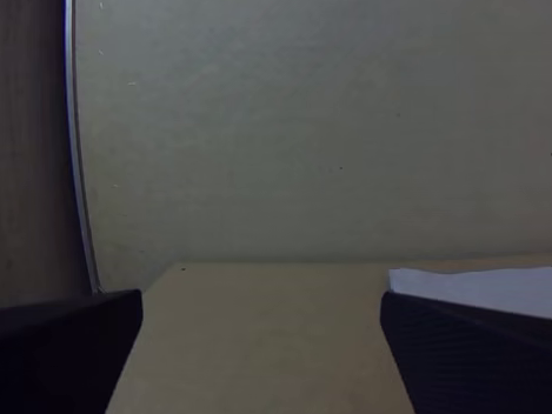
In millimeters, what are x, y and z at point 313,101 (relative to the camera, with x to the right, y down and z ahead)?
(52, -145, 547)

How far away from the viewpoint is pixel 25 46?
1.699ft

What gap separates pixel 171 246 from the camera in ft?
2.037

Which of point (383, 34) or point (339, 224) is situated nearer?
point (383, 34)

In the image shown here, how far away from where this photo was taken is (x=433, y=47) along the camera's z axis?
1.665 feet

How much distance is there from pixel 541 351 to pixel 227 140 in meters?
0.549

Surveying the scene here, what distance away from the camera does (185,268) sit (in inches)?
21.41

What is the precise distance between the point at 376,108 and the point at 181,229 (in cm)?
33.7

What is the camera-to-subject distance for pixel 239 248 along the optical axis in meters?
0.608

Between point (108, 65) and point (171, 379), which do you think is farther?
point (108, 65)

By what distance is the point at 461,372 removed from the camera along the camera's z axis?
0.227 feet

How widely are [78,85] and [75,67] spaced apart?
3.0 cm

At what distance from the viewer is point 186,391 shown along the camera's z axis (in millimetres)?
279

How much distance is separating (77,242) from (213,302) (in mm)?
382

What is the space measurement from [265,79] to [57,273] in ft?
1.533

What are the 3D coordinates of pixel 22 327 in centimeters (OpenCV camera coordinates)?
(-4.0, 2.0, 5.4)

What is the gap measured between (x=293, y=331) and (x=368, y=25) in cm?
41.1

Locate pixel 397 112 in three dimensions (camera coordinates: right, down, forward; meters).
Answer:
(0.168, -0.130, 0.536)

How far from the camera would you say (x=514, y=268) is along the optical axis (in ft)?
1.585

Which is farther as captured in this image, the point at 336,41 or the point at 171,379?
the point at 336,41

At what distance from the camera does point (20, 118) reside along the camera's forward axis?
52.6 cm

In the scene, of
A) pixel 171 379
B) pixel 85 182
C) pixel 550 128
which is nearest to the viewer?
pixel 171 379

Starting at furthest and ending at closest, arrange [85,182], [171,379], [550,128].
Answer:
[85,182] → [550,128] → [171,379]
